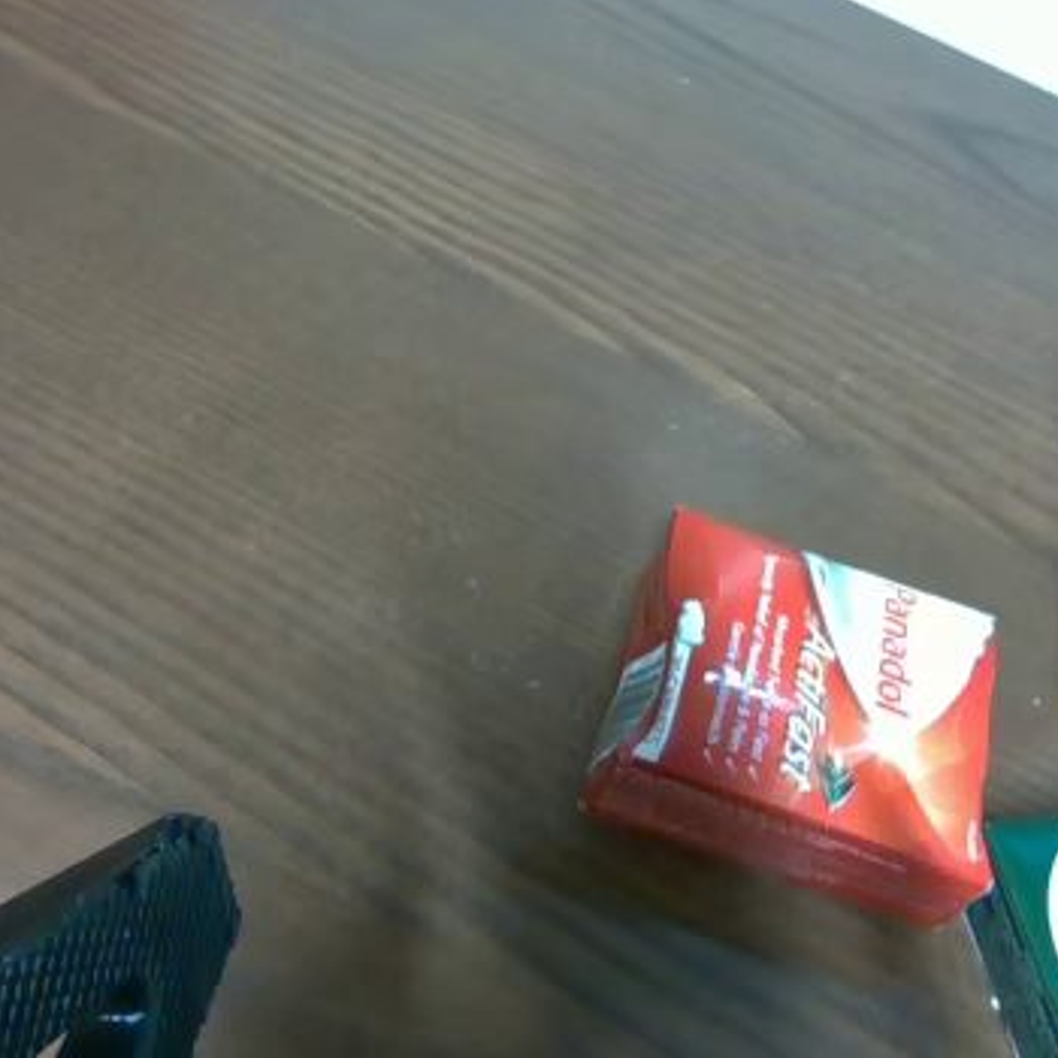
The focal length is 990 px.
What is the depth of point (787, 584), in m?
0.231
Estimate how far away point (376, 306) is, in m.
0.298
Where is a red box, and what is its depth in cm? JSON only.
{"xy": [790, 751], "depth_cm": 20.5}
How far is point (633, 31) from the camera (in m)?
0.451
